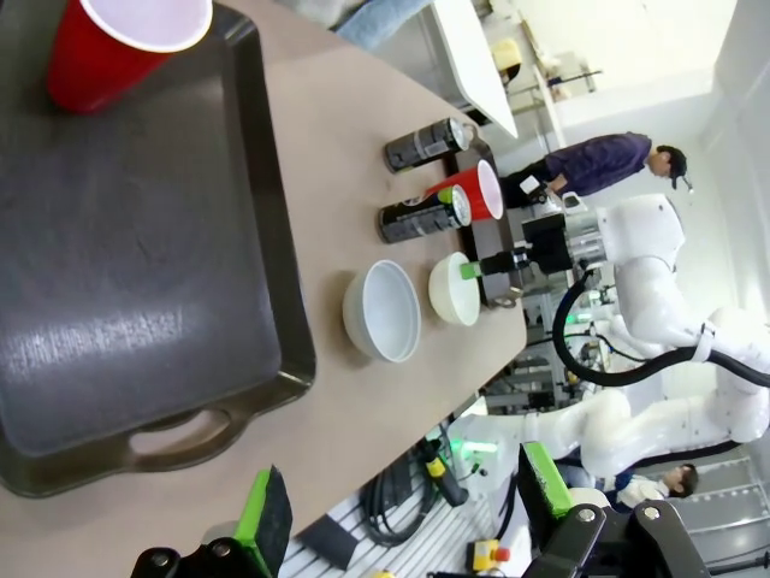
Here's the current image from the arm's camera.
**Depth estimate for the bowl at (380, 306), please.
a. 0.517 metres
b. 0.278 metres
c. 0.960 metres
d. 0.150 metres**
a

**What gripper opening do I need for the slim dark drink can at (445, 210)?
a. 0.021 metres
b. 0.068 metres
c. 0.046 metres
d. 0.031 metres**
c

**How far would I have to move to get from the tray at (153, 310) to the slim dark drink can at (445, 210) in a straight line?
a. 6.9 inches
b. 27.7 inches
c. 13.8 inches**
c

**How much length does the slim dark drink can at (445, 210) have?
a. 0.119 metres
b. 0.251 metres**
a

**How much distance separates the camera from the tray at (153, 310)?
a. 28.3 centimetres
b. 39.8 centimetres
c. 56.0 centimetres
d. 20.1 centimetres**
a

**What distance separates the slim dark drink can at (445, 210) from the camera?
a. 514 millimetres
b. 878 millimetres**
a

